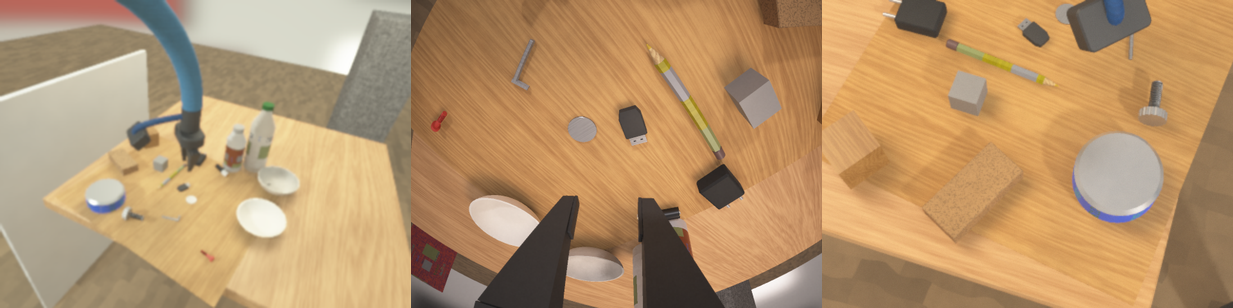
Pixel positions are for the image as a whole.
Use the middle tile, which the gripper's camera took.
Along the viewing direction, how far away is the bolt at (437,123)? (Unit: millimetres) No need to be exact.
I'd say 181 millimeters.

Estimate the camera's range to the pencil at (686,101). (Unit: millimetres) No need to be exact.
Roughly 164 millimeters.

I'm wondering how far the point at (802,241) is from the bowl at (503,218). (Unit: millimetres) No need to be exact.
Close to 590 millimeters.

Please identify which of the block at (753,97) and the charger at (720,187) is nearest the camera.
The block.

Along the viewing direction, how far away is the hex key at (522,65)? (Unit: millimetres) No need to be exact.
About 154 millimeters.

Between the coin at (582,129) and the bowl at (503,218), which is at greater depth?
the bowl

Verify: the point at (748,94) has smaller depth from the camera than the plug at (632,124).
Yes

